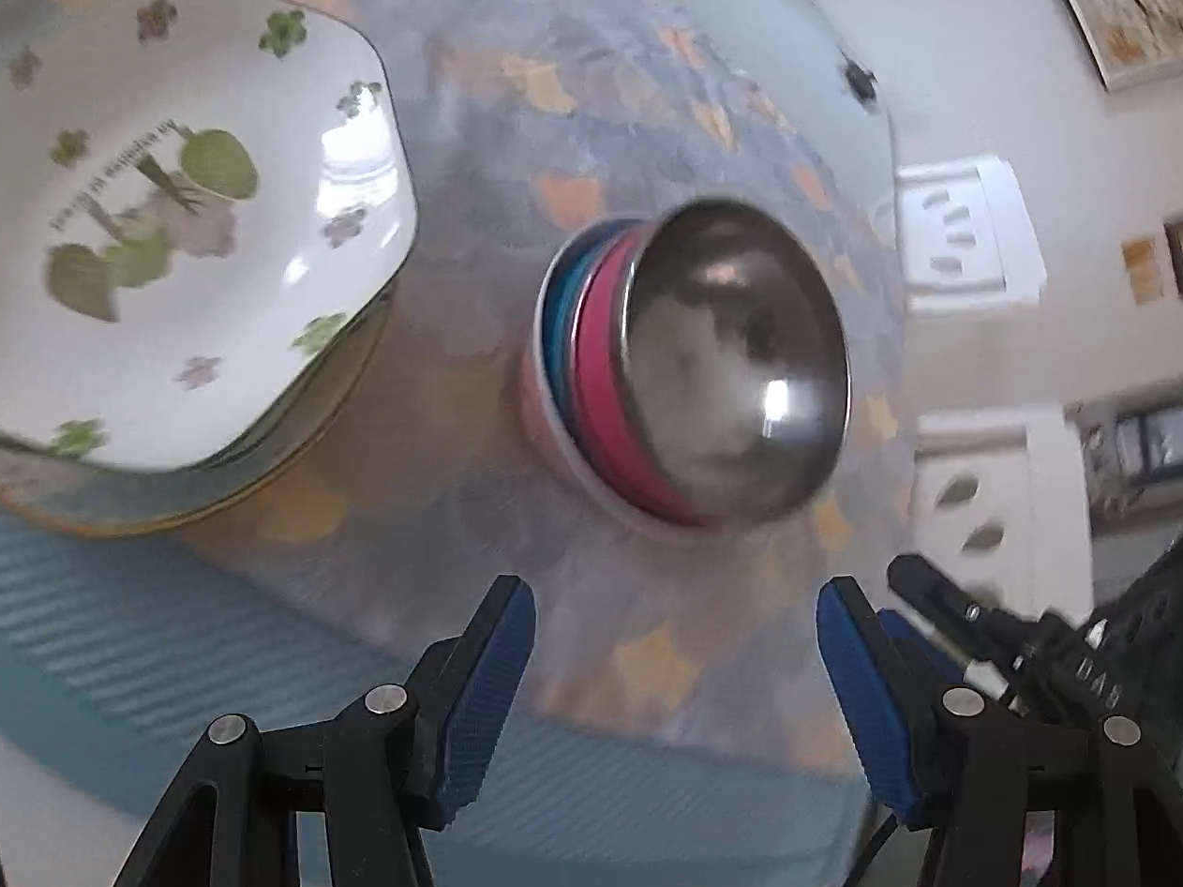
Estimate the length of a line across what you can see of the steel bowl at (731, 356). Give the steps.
True size ≈ 11.3 cm
Opposite edges: (693, 202), (772, 521)
Size in the image = √((772 − 693)² + (521 − 202)²) = 329 px
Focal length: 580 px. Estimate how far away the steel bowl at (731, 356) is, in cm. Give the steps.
Depth = focal length × true size ÷ size in the image = 580 × 11.3 ÷ 329 = 19.9 cm
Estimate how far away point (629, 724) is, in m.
0.242
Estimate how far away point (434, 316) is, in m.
0.218
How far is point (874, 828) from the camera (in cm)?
36.6
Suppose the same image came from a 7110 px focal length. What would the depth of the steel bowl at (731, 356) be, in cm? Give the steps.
Depth = focal length × true size ÷ size in the image = 7110 × 11.3 ÷ 329 = 244.2 cm
